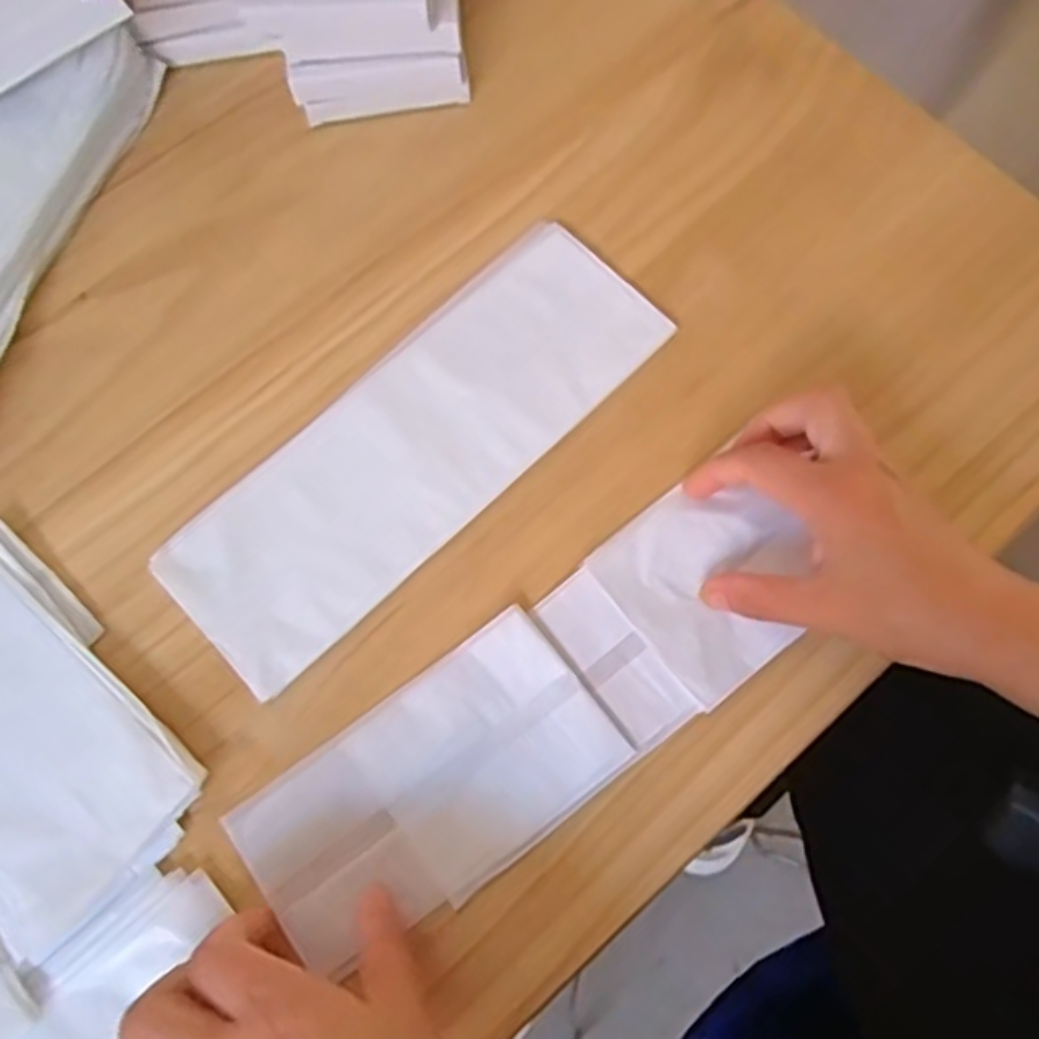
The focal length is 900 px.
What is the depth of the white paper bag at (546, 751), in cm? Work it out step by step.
Opposite edges: (274, 910), (800, 524)
Real size ≈ 27.6 cm
Size in the image = √((800 - 274)² + (910 - 524)²) = 652 px
Depth = focal length × real size / size in the image = 900 × 27.6 / 652 = 38.1 cm
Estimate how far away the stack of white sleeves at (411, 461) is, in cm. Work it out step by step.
Opposite edges: (203, 635), (612, 270)
Real size ≈ 25.2 cm
Size in the image = √((612 - 203)² + (635 - 270)²) = 548 px
Depth = focal length × real size / size in the image = 900 × 25.2 / 548 = 41.4 cm
